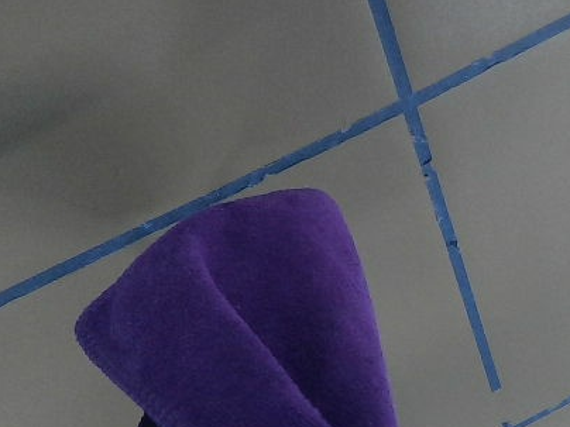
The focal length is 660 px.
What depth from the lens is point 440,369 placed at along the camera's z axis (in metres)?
0.571

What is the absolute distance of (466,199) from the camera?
0.481 metres

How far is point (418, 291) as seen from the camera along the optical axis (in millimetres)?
516

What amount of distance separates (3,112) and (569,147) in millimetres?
380

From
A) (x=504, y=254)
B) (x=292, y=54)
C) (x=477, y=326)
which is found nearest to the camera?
(x=292, y=54)

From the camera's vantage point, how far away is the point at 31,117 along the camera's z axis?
37.6cm

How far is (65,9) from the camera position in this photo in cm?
35.3

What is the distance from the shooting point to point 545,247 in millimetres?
526

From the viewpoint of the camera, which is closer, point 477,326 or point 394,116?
point 394,116

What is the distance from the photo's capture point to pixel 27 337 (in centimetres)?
44.6

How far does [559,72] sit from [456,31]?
0.293ft

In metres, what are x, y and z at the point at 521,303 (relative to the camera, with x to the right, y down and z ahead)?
(0.205, 0.078, 0.554)

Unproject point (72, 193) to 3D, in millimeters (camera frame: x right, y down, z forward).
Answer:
(-126, -11, 404)

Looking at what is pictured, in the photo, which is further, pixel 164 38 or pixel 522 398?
pixel 522 398

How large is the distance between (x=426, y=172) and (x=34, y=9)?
26.3 centimetres

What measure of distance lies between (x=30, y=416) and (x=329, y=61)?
32.7 cm

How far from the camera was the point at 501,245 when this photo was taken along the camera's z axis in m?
0.513

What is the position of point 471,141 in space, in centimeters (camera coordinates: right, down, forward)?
(13.1, -5.1, 45.6)

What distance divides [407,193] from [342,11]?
5.49 inches

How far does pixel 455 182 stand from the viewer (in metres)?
0.471

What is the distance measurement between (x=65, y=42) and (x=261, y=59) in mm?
106

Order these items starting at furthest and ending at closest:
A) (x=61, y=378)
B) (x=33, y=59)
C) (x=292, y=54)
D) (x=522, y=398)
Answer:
(x=522, y=398) → (x=61, y=378) → (x=292, y=54) → (x=33, y=59)

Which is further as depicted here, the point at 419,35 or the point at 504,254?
the point at 504,254
